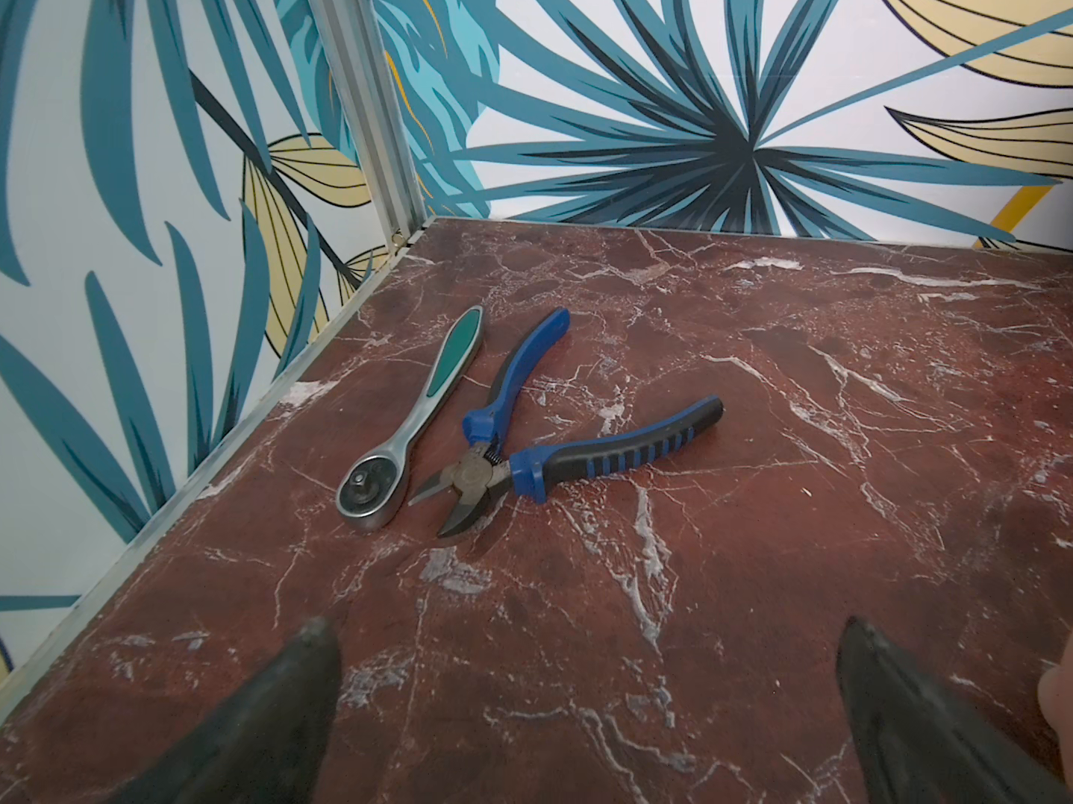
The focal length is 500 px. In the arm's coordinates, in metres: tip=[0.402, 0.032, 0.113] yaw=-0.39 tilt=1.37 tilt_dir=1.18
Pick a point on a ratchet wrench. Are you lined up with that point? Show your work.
Ratchet wrench: pixel (405, 421)
Going straight down, the gripper lands at: (588, 793)
Offset right in the image ≈ -0.100 m
Offset up in the image ≈ 0.153 m
Image right, in the arm's axes = (cos(yaw), sin(yaw)) = (cos(-0.39), sin(-0.39)) = (0.925, -0.380)
Image up, in the arm's axes = (-sin(yaw), cos(yaw)) = (0.380, 0.925)
Move = offset right * image right + offset up * image up = -0.100 * (0.925, -0.380) + 0.153 * (0.380, 0.925) = (-0.034, 0.180) m
New position = tip + move = (0.402, 0.032) + (-0.034, 0.180) = (0.368, 0.212) m
Length of the move = sqrt((-0.034)^2 + 0.180^2) = 0.183 m
Lined up (within 0.02 m)? 0.183 >= 0.02, so no
